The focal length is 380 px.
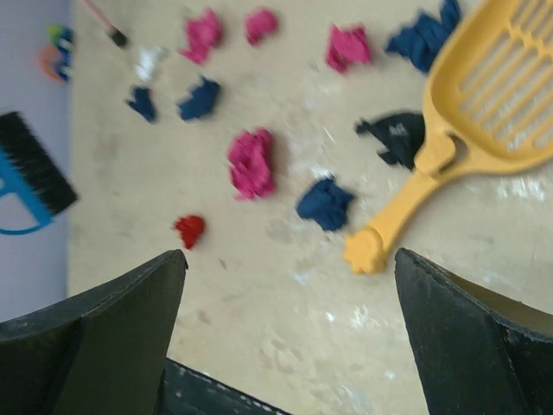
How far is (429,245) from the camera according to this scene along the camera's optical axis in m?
0.288

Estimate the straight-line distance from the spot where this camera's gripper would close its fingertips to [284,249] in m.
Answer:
0.235

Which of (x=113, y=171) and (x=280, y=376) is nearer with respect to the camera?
(x=280, y=376)

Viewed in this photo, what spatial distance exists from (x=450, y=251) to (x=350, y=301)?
0.326 feet

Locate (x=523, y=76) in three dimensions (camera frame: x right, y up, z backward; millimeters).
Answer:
(167, 89, -247)

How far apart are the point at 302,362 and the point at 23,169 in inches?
12.41

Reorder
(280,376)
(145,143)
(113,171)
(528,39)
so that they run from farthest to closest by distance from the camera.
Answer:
(113,171), (145,143), (280,376), (528,39)

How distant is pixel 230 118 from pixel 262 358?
269 mm

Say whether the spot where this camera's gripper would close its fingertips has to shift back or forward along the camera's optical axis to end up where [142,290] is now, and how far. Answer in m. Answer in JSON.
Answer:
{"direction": "back", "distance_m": 0.037}

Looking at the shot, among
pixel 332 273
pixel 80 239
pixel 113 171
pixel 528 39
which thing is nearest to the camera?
pixel 528 39

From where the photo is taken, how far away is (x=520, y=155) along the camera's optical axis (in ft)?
0.791

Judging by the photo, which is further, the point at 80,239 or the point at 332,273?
the point at 80,239

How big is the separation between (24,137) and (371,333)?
0.358m

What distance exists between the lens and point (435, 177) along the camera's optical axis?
0.260 metres

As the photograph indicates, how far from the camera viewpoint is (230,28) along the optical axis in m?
0.437

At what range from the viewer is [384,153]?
27.9 centimetres

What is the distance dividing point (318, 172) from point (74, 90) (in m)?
0.570

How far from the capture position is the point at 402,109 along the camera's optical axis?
11.94 inches

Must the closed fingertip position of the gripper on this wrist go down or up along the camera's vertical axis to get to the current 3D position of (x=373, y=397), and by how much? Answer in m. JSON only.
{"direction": "down", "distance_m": 0.135}

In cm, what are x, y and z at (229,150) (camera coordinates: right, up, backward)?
(-4.9, 6.0, -39.5)

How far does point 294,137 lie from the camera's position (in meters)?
0.376

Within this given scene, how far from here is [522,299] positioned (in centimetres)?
24.7

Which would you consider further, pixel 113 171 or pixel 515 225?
pixel 113 171

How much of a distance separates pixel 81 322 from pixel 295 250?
11.70 inches

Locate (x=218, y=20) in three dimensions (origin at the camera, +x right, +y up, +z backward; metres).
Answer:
(-0.065, 0.210, -0.424)

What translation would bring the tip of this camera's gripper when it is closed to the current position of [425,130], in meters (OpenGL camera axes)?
(0.106, 0.084, -0.123)

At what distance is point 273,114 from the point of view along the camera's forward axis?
393mm
